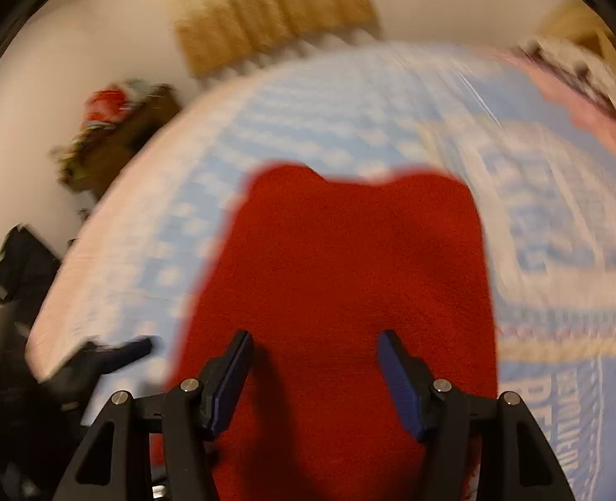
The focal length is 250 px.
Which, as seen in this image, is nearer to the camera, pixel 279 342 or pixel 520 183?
pixel 279 342

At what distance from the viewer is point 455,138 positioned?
24.8cm

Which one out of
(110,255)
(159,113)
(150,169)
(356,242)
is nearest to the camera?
(356,242)

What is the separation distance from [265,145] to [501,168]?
0.326 m

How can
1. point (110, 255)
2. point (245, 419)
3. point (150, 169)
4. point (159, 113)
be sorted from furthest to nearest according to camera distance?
point (159, 113) → point (150, 169) → point (110, 255) → point (245, 419)

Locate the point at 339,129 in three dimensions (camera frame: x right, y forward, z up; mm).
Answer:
(43, 327, 169)

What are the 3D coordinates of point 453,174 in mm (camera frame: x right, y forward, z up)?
(142, 215, 78)

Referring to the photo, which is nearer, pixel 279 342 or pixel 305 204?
pixel 279 342

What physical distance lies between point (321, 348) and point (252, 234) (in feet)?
0.333

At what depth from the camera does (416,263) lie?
0.137m

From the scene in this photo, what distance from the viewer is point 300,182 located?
0.214m

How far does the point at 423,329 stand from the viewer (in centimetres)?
11.4

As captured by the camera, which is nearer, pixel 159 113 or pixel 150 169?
pixel 150 169

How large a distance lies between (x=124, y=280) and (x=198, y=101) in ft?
3.415

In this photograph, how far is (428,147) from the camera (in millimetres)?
248

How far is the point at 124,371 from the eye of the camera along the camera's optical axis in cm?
19.3

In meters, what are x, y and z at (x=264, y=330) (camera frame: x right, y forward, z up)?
(-0.025, 0.138, -0.045)

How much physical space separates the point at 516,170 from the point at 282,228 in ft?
0.814

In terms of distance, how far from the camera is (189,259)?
0.847 feet

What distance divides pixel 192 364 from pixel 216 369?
0.233 ft

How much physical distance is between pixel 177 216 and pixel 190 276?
135 mm

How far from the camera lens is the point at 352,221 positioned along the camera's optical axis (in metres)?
0.169

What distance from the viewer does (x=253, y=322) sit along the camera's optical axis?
0.143 meters
